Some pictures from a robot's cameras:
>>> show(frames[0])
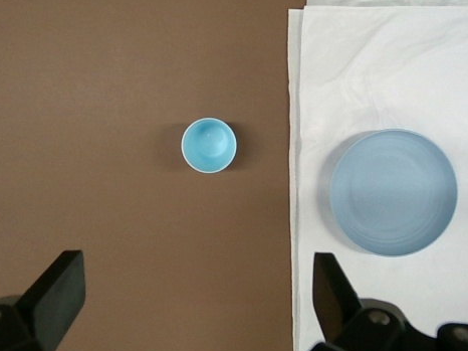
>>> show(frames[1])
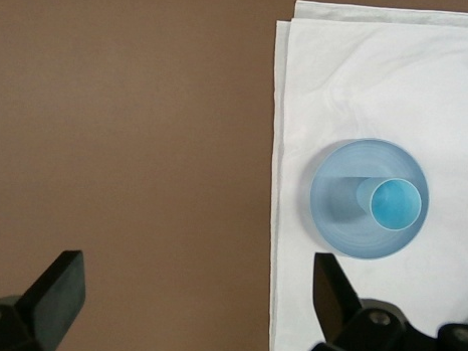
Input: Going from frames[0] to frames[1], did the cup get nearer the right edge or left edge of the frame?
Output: Right edge.
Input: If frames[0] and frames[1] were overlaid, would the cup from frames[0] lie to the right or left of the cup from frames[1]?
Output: Left.
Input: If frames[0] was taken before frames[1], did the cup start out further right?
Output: No.
